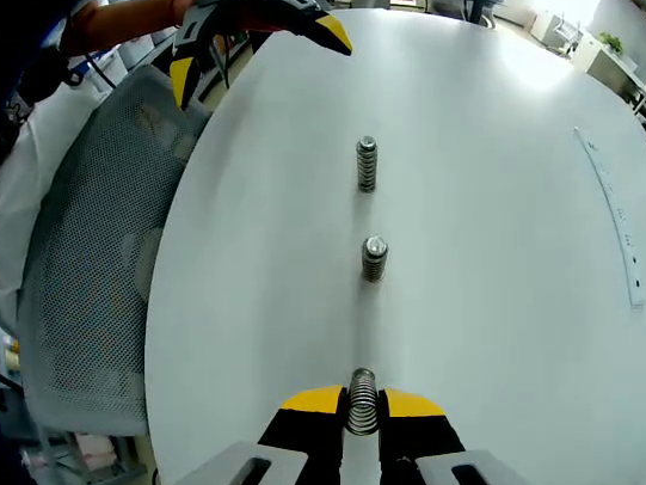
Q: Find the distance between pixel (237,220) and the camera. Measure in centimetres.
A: About 23 centimetres
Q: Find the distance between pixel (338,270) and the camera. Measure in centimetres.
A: About 20 centimetres
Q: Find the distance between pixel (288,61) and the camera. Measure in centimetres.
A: About 35 centimetres
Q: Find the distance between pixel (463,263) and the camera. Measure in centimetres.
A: About 18 centimetres
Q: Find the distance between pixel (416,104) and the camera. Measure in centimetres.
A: About 26 centimetres
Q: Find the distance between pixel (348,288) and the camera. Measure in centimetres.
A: About 19 centimetres
